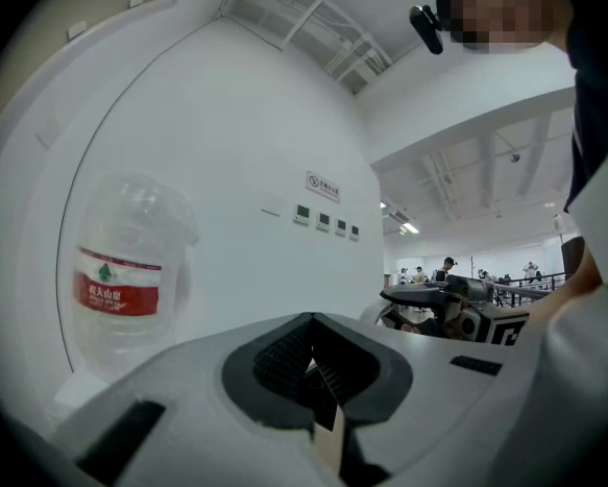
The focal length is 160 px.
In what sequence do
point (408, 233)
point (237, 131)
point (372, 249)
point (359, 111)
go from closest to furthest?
point (237, 131) → point (372, 249) → point (359, 111) → point (408, 233)

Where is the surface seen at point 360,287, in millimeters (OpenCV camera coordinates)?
(332, 263, 886)

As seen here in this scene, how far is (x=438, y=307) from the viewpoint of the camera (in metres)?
0.16

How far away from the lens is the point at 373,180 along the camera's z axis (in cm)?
119.8

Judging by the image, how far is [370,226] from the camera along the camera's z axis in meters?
1.04

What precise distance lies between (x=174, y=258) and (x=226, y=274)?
0.746 feet

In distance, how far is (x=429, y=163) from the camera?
2455 mm

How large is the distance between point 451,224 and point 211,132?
22.690ft

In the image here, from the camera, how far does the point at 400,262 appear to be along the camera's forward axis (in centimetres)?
491.8

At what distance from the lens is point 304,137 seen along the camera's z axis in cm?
79.1

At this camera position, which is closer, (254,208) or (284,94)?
(254,208)

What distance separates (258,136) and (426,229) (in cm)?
644.8

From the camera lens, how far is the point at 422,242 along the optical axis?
4.96m

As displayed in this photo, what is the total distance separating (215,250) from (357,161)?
1138 mm

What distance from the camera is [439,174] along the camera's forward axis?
2.67 metres

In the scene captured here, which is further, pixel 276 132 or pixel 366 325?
pixel 276 132

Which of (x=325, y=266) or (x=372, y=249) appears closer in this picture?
(x=325, y=266)

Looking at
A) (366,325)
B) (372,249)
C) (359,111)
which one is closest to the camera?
(366,325)

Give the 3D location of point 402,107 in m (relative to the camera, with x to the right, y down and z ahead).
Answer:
(0.858, -1.199, 0.970)

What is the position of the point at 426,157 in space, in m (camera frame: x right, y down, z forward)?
(2.389, -1.675, 2.355)

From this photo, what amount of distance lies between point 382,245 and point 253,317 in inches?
39.27

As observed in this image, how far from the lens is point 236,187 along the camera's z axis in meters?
0.55

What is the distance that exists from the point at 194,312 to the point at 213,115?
0.76 m
